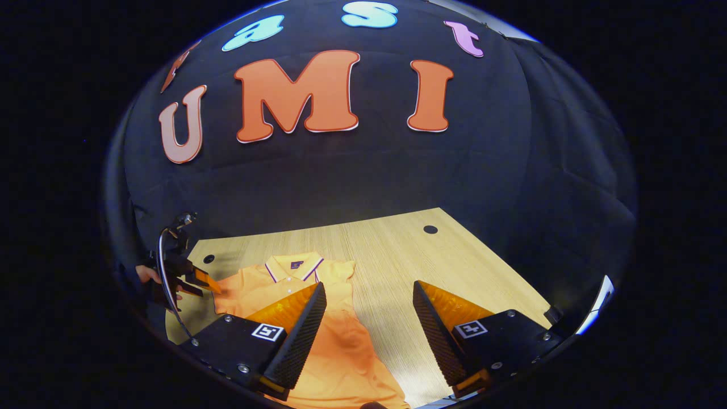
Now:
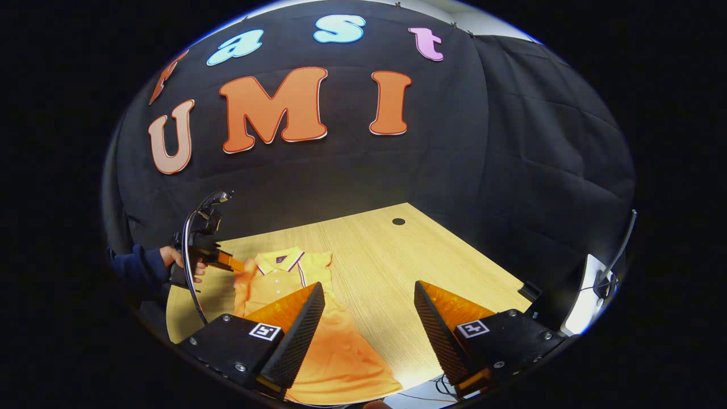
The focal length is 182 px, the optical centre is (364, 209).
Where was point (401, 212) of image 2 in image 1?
[433, 218]
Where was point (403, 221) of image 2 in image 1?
[435, 230]
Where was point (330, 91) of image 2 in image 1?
[363, 78]
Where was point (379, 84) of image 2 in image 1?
[419, 74]
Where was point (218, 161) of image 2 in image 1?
[231, 151]
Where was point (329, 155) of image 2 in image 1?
[358, 150]
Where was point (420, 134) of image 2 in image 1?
[460, 134]
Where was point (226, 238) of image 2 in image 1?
[237, 235]
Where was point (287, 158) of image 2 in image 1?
[310, 151]
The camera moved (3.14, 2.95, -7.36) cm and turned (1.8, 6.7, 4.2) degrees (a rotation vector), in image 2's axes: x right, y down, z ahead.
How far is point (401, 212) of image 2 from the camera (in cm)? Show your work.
Match in image 1: (433, 218)
Lens distortion: small
Without the rotation = (433, 218) rotated by (-1.8, -6.7, -4.2) degrees = (410, 219)
Parallax in x = 410 - 401 = 9 px, too small to triangulate
Depth ≈ 78.5 cm
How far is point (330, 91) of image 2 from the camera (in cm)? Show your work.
Match in image 1: (363, 78)
Lens distortion: too large to triangulate
Depth ≈ 45.2 cm
